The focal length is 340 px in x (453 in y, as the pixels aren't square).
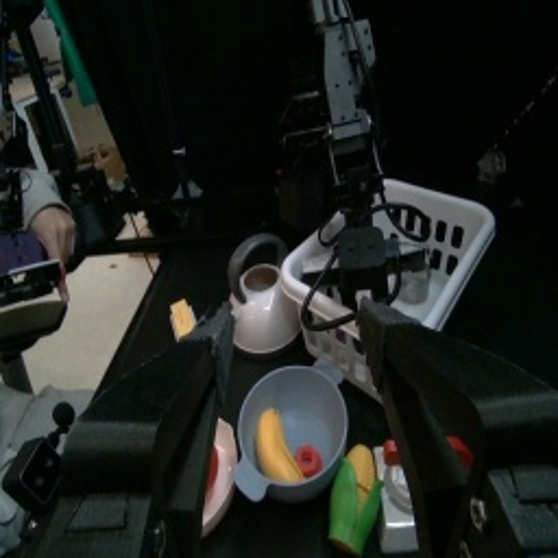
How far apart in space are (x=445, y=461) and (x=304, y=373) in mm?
329

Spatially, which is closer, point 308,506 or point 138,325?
point 308,506

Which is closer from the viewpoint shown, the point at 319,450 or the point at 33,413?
the point at 319,450

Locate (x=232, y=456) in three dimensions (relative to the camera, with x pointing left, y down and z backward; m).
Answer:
(0.055, 0.149, -0.401)

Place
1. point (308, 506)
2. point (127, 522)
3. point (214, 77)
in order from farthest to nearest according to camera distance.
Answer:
point (214, 77), point (308, 506), point (127, 522)

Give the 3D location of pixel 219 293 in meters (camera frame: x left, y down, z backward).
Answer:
(0.111, 0.009, -0.636)

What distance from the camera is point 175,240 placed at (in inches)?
29.63

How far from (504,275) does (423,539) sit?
1.931ft

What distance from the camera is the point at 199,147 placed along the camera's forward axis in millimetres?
807

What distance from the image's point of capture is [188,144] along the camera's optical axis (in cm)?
80.8

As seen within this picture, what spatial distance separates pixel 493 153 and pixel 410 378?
870 millimetres

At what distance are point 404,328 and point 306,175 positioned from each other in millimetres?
582

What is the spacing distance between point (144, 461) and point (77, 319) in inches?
77.69

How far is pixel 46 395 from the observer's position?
2.343 feet

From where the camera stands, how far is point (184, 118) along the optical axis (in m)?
0.780

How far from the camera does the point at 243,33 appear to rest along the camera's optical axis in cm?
68.4

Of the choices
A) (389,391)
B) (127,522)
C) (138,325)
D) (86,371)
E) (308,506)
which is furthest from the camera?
(86,371)

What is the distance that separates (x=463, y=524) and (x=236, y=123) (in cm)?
77.1

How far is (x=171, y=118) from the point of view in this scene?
768 mm

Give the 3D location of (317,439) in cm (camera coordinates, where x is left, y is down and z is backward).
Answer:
(-4.6, 13.7, -41.2)

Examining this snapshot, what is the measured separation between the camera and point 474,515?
76mm

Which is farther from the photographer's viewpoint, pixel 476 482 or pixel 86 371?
pixel 86 371

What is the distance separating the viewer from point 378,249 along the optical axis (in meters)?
0.364
